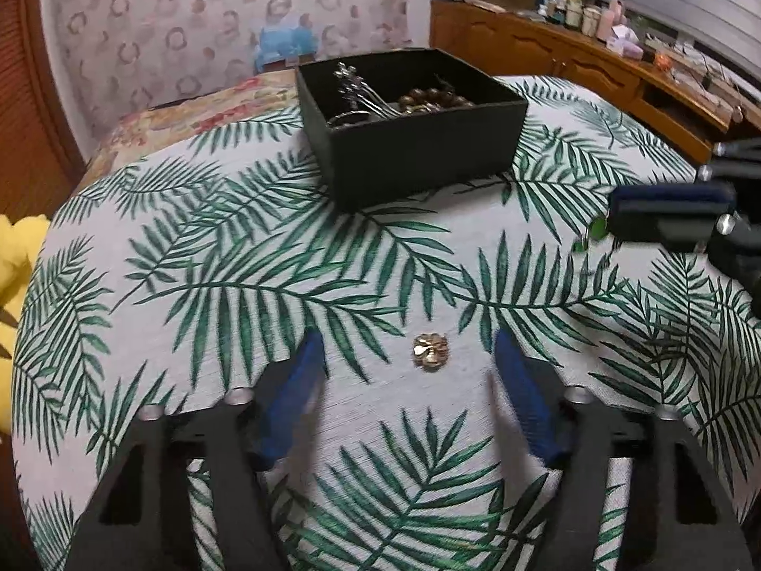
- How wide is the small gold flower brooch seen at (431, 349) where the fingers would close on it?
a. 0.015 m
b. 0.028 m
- a
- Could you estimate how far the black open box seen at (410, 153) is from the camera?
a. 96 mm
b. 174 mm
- b
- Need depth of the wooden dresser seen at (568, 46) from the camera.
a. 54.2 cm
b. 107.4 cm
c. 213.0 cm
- b
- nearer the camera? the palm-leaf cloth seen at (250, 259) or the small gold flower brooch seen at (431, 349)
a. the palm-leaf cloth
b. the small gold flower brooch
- b
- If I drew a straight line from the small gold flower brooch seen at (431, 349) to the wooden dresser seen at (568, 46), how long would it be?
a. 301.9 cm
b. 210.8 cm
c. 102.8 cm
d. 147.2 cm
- d
